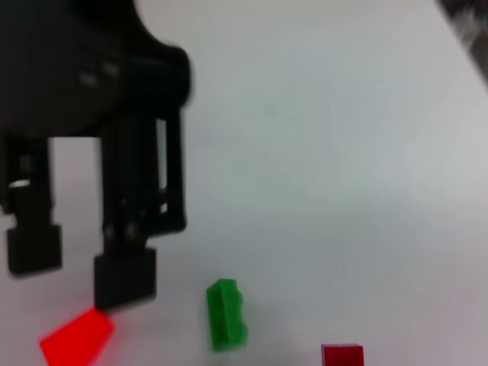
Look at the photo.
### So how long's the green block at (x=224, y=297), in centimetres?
Best guess, 3.2 centimetres.

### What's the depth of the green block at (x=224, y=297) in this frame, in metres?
Estimated at 0.224 metres.

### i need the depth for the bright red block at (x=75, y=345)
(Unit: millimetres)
Maybe 219 millimetres.

